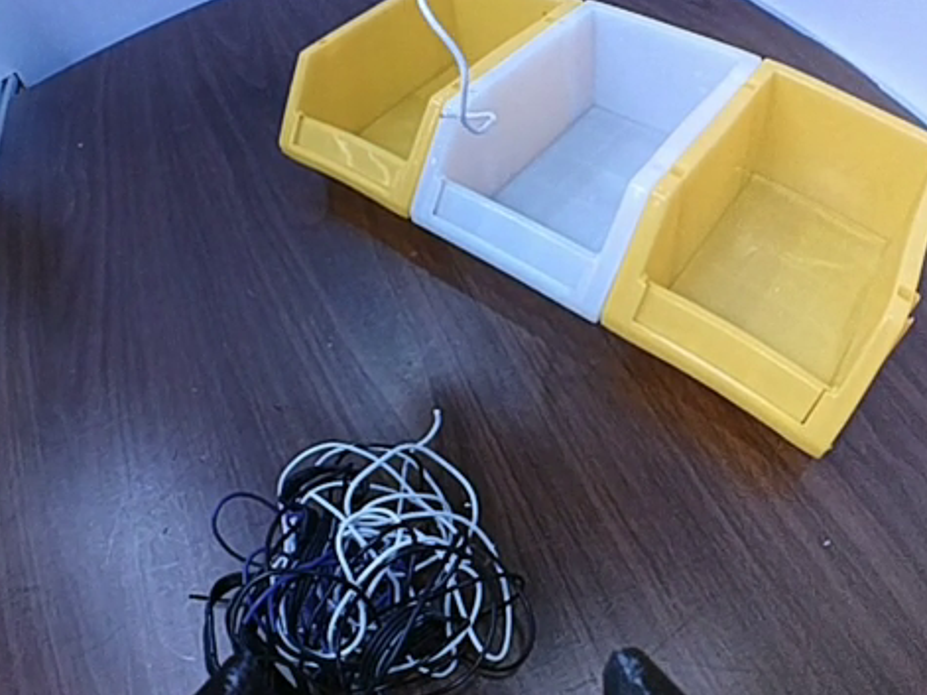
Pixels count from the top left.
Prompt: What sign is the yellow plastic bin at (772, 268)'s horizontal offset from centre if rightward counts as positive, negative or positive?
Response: positive

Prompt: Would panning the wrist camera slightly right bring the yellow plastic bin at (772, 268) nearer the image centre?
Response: yes

